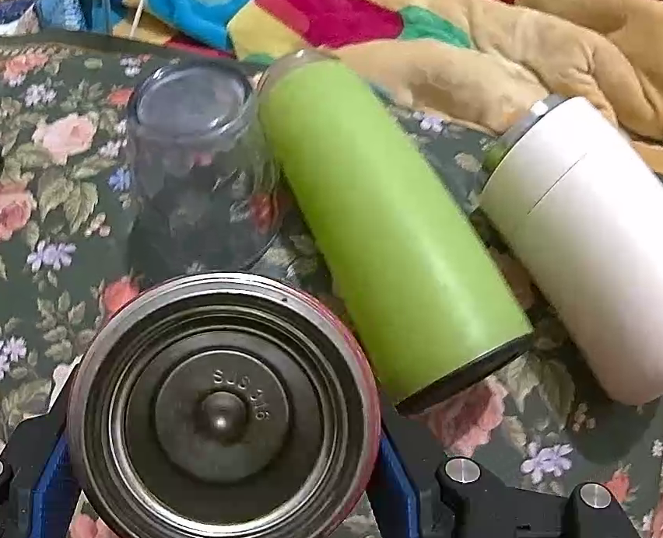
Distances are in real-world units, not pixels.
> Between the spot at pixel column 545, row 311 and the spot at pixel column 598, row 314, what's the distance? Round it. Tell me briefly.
About 0.05 m, straight-line.
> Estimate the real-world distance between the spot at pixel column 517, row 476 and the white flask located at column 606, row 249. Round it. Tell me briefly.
Around 0.11 m.
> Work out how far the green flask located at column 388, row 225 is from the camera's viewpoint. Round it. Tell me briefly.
0.19 m or so.
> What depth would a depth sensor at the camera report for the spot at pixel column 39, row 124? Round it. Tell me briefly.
0.28 m from the camera.
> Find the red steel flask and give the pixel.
column 225, row 420
